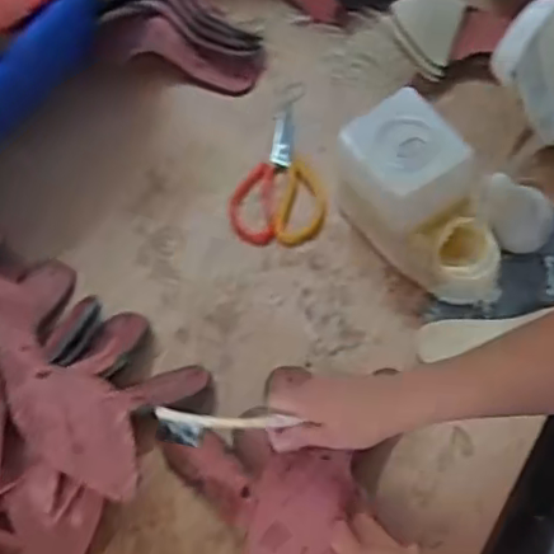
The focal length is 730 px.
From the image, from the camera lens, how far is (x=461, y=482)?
695 mm

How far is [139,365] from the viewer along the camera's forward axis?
0.834m

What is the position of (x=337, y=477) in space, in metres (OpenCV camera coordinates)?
(0.054, 0.181, 0.640)

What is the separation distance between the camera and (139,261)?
0.851m

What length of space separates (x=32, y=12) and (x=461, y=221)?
500 millimetres

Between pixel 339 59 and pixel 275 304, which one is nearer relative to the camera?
pixel 275 304

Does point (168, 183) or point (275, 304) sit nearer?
point (275, 304)

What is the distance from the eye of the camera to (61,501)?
25.22 inches

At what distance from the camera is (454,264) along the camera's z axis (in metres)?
0.778

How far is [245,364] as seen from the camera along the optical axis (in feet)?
2.618

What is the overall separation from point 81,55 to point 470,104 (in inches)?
18.92

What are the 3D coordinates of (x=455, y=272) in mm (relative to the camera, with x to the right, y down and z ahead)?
(188, -4, 760)

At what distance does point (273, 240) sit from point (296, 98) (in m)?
0.209

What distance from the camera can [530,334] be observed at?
49.6 centimetres

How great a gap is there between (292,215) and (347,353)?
0.611 ft

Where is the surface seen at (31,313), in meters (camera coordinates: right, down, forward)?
(-0.247, 0.041, 0.778)

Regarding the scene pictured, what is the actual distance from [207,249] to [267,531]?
36.1 centimetres

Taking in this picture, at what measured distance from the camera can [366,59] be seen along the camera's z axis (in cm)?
95.9

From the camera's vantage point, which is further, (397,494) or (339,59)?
(339,59)

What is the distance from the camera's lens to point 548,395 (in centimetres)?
47.8

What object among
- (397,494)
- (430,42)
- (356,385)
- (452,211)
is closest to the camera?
(356,385)

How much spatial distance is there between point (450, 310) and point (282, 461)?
26.5 centimetres

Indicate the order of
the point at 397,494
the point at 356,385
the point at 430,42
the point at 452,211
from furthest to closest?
the point at 430,42 → the point at 452,211 → the point at 397,494 → the point at 356,385
